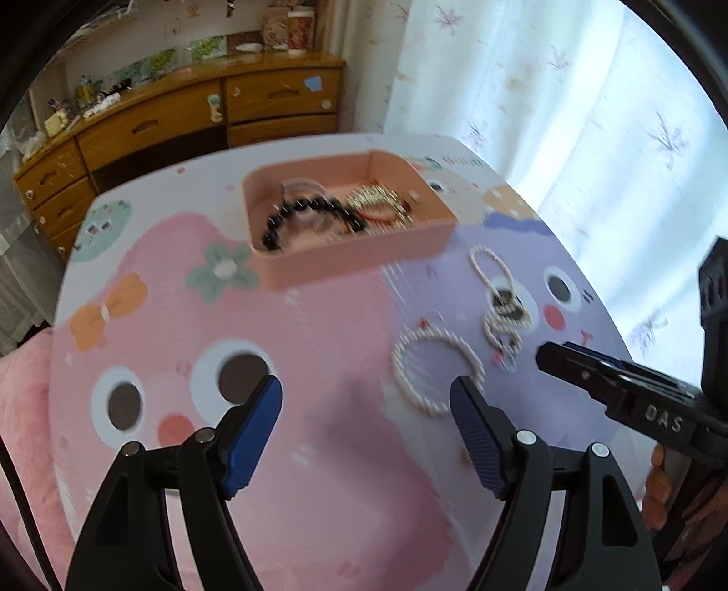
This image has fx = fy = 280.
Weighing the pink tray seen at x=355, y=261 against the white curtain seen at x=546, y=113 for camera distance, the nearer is the pink tray.
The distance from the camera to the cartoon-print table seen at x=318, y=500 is 15 centimetres.
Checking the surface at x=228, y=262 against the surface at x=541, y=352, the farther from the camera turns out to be the surface at x=228, y=262.
